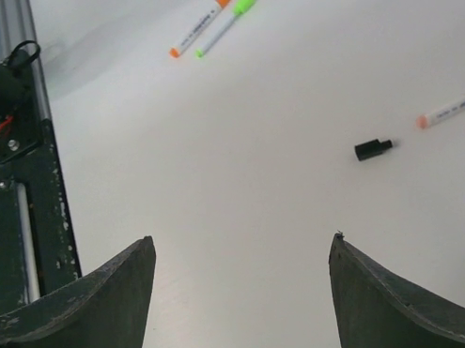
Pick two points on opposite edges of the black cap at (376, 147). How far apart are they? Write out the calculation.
Physical span ≈ 3.4 cm
Edge pixels: (356, 154), (392, 142)
Apparent span = √((392 − 356)² + (154 − 142)²) = 38 px
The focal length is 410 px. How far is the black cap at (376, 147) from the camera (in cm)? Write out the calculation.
Distance = focal length × physical span ÷ apparent span = 410 × 3.4 ÷ 38 = 36.7 cm
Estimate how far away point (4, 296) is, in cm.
44.3
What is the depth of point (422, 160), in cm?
36.9
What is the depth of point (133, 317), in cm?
11.9
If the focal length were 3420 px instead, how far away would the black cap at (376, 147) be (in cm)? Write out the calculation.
Distance = focal length × physical span ÷ apparent span = 3420 × 3.4 ÷ 38 = 306.0 cm
